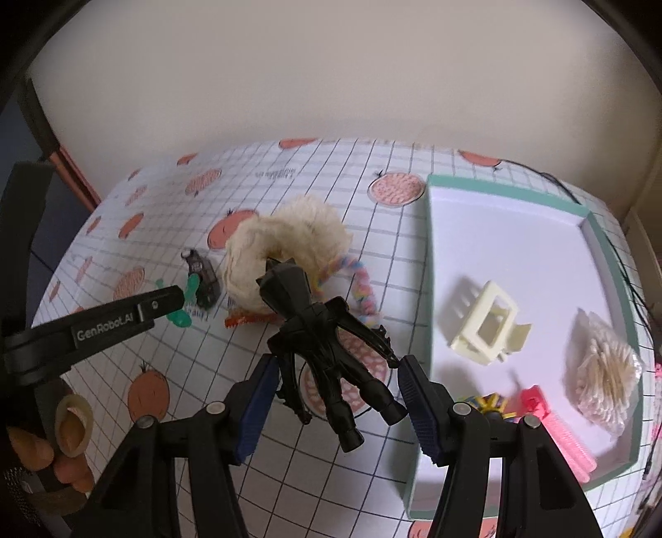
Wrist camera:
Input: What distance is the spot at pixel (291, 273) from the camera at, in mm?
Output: Roughly 128 millimetres
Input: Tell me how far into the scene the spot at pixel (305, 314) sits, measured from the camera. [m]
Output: Roughly 0.118 metres
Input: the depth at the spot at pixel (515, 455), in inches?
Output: Roughly 2.1 inches
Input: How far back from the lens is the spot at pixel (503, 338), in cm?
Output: Roughly 14.3 centimetres
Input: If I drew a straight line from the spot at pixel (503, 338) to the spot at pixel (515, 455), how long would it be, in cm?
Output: Roughly 10.9 centimetres
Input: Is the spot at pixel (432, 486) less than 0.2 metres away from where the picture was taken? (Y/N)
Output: Y
